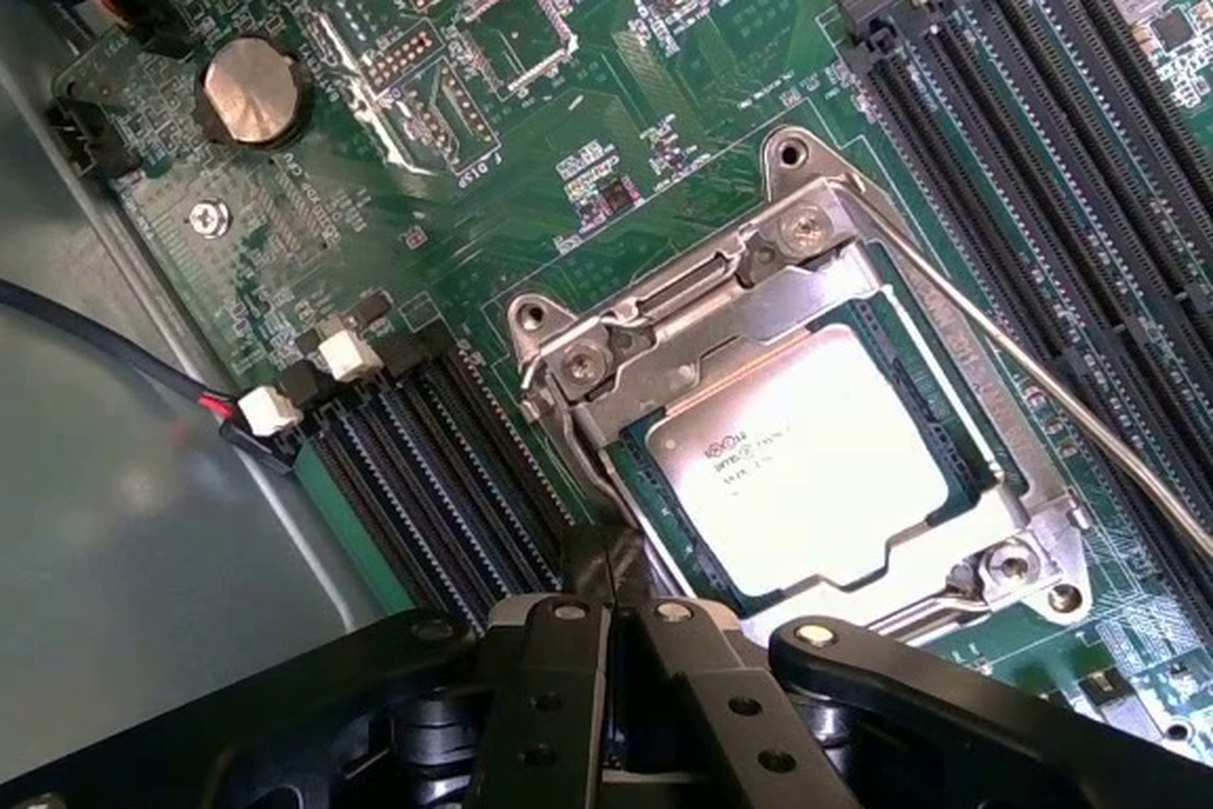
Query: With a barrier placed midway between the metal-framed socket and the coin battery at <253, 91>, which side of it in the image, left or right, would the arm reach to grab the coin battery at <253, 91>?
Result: left
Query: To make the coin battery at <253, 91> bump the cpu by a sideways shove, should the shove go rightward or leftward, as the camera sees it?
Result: rightward
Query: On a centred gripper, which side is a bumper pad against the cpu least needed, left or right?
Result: left
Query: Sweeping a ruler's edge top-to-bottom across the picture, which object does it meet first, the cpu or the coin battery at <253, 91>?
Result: the coin battery
